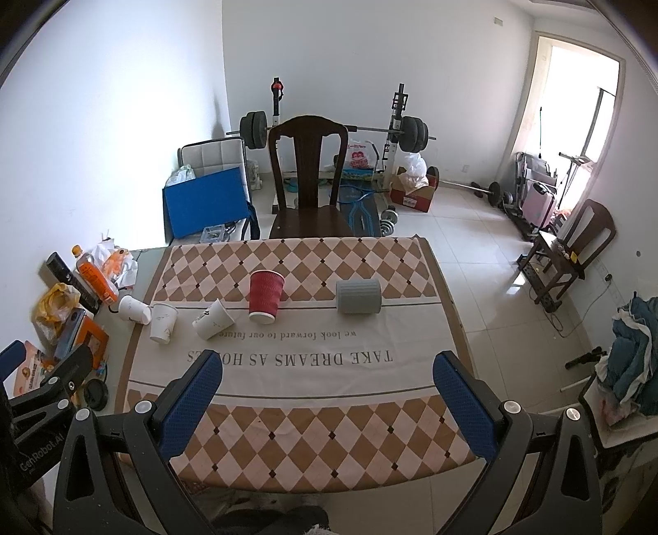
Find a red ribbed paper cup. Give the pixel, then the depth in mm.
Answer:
[265, 297], 578 mm

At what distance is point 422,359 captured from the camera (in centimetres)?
55.7

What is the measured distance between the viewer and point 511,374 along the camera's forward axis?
46.66 inches

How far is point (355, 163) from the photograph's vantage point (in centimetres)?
196.8

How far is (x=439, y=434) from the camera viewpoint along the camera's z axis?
1.439 ft

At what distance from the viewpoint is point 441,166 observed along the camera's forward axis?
7.860ft

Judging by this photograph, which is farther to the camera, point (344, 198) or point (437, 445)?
point (344, 198)

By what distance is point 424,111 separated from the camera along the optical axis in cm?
191.8

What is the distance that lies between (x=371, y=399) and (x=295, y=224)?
108.2cm

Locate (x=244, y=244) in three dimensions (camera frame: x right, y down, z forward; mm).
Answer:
(-267, -114, 780)

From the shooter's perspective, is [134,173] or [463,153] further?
[463,153]

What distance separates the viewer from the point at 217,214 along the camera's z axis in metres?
1.236

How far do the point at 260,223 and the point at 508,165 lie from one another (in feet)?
9.272

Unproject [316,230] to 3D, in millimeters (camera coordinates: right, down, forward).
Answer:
(-56, -269, 1352)

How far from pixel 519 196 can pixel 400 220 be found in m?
1.671

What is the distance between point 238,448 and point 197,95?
1.941 meters

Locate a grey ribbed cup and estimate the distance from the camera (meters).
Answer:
(359, 297), 0.580 meters

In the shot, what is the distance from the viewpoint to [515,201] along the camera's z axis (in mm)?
2287
